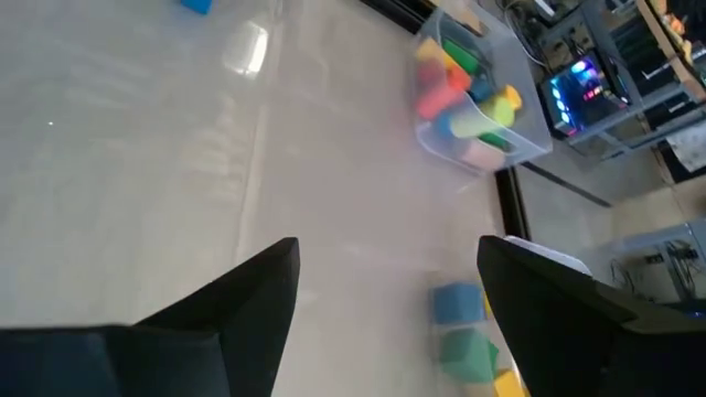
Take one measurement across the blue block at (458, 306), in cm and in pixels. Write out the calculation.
Actual size ≈ 3.3 cm
Edges: (457, 282), (459, 323)
Apparent size = √((459 - 457)² + (323 - 282)²) = 41 px
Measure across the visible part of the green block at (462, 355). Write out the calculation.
Actual size ≈ 4.4 cm
Edges: (440, 355), (496, 355)
Apparent size = 496 - 440 = 56 px
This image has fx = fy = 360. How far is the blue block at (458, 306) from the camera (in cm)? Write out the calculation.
Depth = focal length · actual size / apparent size = 360 · 3.3 / 41 = 29.0 cm
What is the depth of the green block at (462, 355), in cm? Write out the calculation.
Depth = focal length · actual size / apparent size = 360 · 4.4 / 56 = 28.3 cm
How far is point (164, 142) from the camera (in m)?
0.243
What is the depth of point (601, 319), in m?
0.061
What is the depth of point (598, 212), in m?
2.733
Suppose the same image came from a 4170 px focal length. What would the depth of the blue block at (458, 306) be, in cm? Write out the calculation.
Depth = focal length · actual size / apparent size = 4170 · 3.3 / 41 = 335.6 cm
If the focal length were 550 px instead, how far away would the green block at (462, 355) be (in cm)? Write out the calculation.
Depth = focal length · actual size / apparent size = 550 · 4.4 / 56 = 43.2 cm
